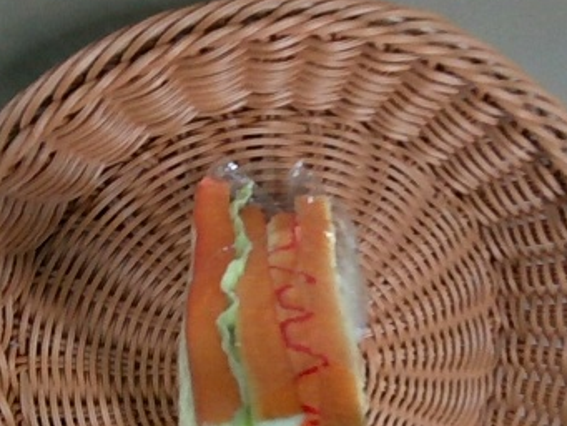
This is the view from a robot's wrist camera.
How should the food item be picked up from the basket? Grip its sides gently, without squeezing hard.
Distance from the sandwich at (268, 371) to the point at (333, 153)? 12.2 cm
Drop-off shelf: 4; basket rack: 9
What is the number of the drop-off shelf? Shelf 4
How far is the point at (541, 19) from where the picture was taken? 30.2 cm
Determine the distance from the point at (479, 240) to the point at (541, 19). 10.4 cm
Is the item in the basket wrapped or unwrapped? Wrapped
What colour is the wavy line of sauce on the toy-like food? The wavy line is red.
i need the depth for the sandwich at (268, 371) 17.0 cm
